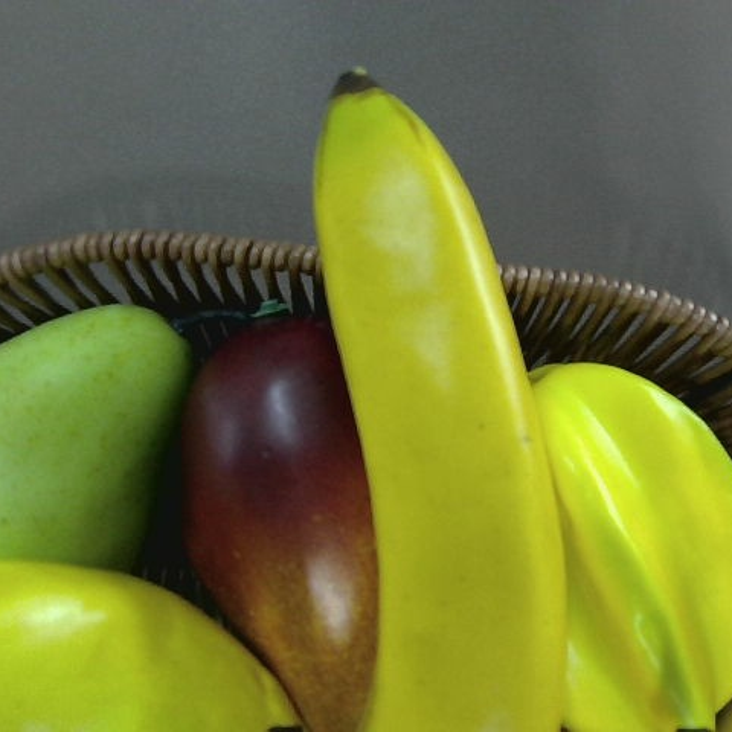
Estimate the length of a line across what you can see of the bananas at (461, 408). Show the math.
Physical size ≈ 3.4 cm
Opposite edges: (355, 418), (533, 402)
Size in the image = √((533 − 355)² + (418 − 402)²) = 179 px
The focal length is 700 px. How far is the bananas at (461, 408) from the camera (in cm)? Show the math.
Depth = focal length × physical size / size in the image = 700 × 3.4 / 179 = 13.3 cm
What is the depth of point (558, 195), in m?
0.209
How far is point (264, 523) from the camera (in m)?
0.155
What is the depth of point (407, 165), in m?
0.131
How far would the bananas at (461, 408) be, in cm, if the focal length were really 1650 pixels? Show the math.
Depth = focal length × physical size / size in the image = 1650 × 3.4 / 179 = 31.3 cm
